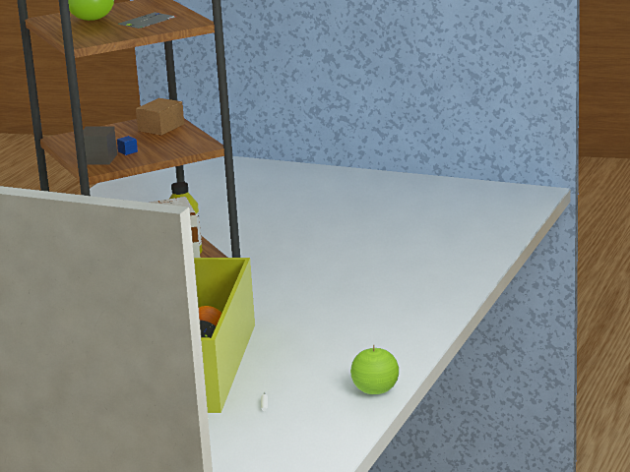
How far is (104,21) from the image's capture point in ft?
9.183

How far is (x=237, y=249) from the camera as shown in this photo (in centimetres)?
288.9

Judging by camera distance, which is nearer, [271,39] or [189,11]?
[189,11]

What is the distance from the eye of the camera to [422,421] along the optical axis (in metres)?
3.539

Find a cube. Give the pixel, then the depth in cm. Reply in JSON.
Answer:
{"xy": [127, 145], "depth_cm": 281.2}

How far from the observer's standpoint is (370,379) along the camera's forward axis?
95.40 inches

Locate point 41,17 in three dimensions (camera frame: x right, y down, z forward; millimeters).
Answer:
(-471, -378, 2847)

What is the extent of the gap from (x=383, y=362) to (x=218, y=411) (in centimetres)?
25.4

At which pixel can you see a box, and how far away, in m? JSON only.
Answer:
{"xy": [159, 116], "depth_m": 2.891}

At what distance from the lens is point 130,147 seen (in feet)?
9.241

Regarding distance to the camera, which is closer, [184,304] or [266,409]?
[184,304]

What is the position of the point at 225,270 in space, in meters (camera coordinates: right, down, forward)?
(-0.144, 0.056, 2.667)

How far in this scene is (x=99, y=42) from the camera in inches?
105.23

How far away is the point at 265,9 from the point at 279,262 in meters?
0.629

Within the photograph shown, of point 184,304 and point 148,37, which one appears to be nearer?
point 184,304

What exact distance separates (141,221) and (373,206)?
1489 mm

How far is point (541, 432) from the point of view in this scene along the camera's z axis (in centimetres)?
343.1

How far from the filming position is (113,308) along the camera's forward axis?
1.763m

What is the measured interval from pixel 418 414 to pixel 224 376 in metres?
1.149
